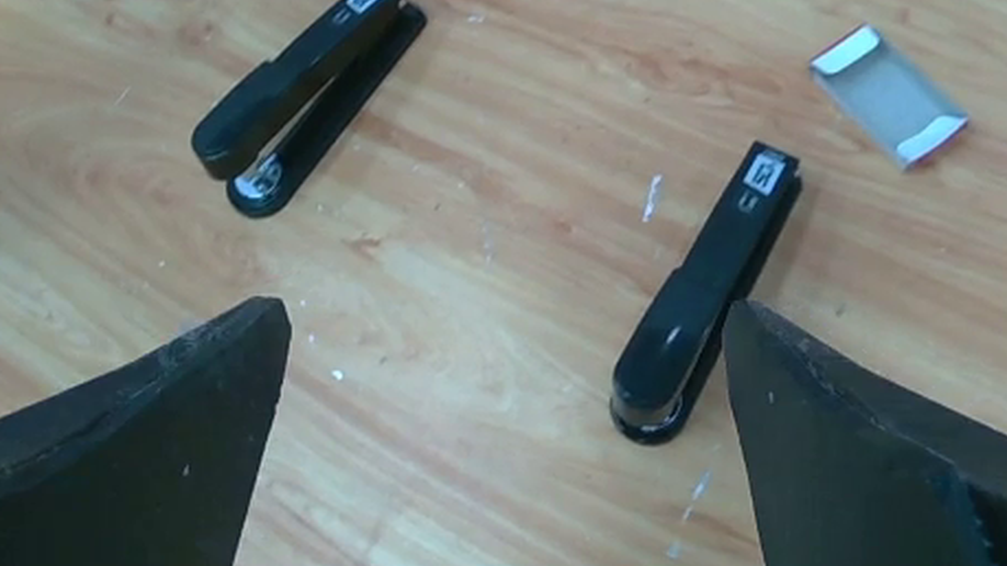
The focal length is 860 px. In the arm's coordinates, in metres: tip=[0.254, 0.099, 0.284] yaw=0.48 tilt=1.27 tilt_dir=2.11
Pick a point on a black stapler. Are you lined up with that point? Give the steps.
Black stapler: at (299, 97)
Spot straight below the gripper: (635, 470)
Error right in the picture ≈ -0.169 m
Error up in the picture ≈ 0.191 m
Picture right, in the arm's axes = (cos(yaw), sin(yaw)) = (cos(0.48), sin(0.48)) = (0.887, 0.462)
Picture up, in the arm's axes = (-sin(yaw), cos(yaw)) = (-0.462, 0.887)
Move = error right × picture right + error up × picture up = -0.169 × (0.887, 0.462) + 0.191 × (-0.462, 0.887) = (-0.238, 0.091) m
Target = tip + move = (0.254, 0.099) + (-0.238, 0.091) = (0.016, 0.190) m
Distance to move = √((-0.238)² + 0.091²) = 0.255 m
Lined up (within 0.02 m)? 0.255 ≥ 0.02, so no
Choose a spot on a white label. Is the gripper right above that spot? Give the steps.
White label: at (768, 167)
Spot straight below the gripper: (635, 470)
Error right in the picture ≈ 0.071 m
Error up in the picture ≈ 0.131 m
Picture right, in the arm's axes = (cos(yaw), sin(yaw)) = (cos(0.48), sin(0.48)) = (0.887, 0.462)
Picture up, in the arm's axes = (-sin(yaw), cos(yaw)) = (-0.462, 0.887)
Move = error right × picture right + error up × picture up = 0.071 × (0.887, 0.462) + 0.131 × (-0.462, 0.887) = (0.002, 0.149) m
Target = tip + move = (0.254, 0.099) + (0.002, 0.149) = (0.256, 0.248) m
Distance to move = √(0.002² + 0.149²) = 0.149 m
Lined up (within 0.02 m)? 0.149 ≥ 0.02, so no
